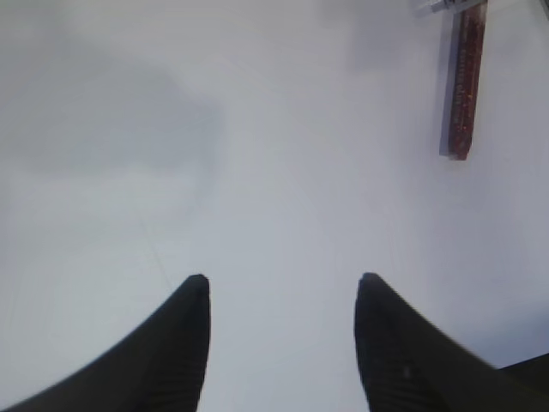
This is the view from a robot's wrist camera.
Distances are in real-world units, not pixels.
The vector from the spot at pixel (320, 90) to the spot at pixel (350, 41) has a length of 3.5cm.
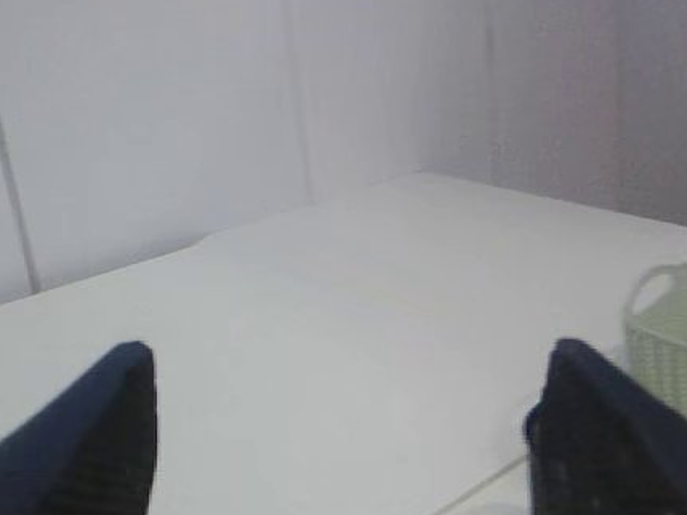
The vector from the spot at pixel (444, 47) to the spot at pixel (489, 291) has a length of 42.9cm.
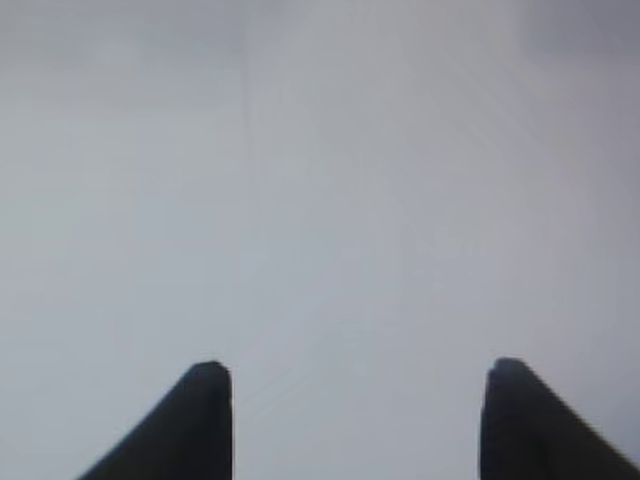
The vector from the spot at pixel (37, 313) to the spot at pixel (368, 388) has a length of 11.2cm.
